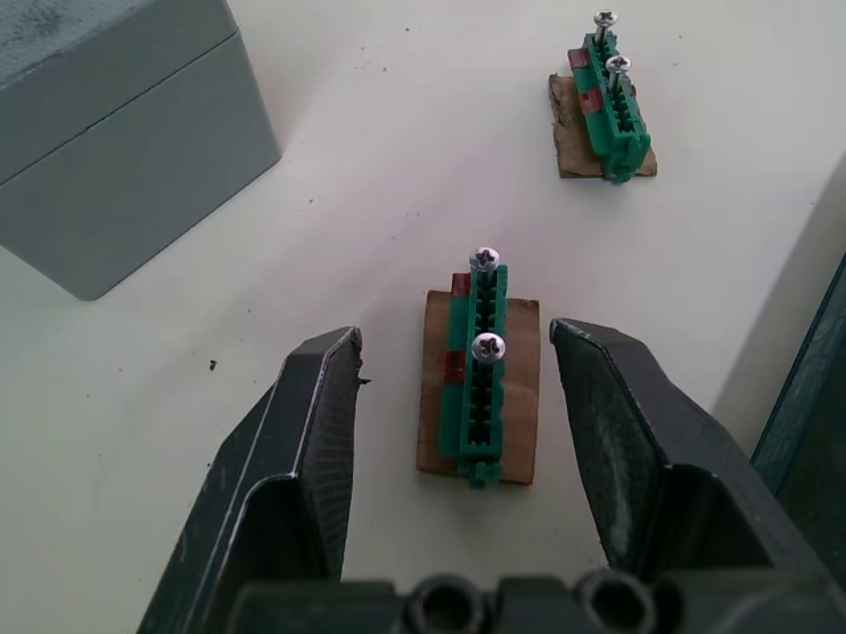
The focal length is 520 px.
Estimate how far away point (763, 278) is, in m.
0.13
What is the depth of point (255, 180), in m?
0.15
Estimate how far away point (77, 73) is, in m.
0.10
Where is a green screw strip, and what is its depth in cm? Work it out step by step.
Location: (479, 358)
Edges: (470, 483), (476, 271)
Span in the image = √((476 − 470)² + (483 − 271)²) = 212 px
Real span ≈ 4.4 cm
Distance = focal length × real span / span in the image = 520 × 4.4 / 212 = 10.8 cm
